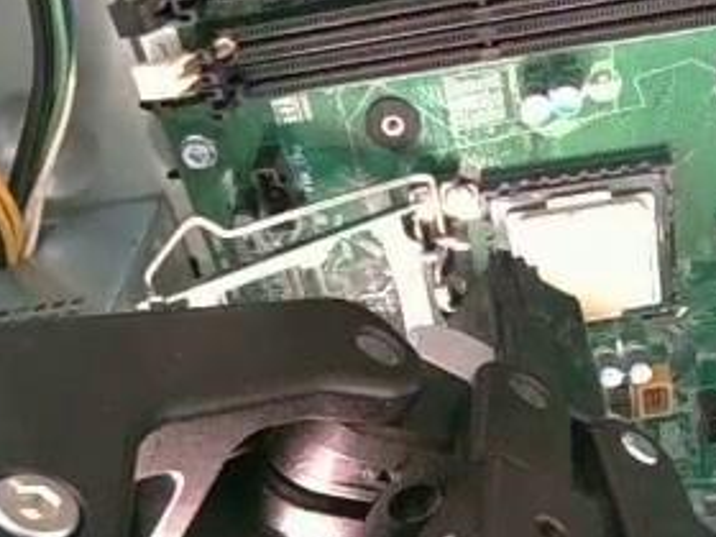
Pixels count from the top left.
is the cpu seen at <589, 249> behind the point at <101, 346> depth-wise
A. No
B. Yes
B
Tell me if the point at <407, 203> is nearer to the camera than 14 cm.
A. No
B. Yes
A
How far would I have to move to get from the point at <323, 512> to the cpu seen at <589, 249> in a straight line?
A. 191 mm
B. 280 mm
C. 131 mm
C
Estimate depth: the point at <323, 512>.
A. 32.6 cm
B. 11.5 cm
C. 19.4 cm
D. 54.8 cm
B
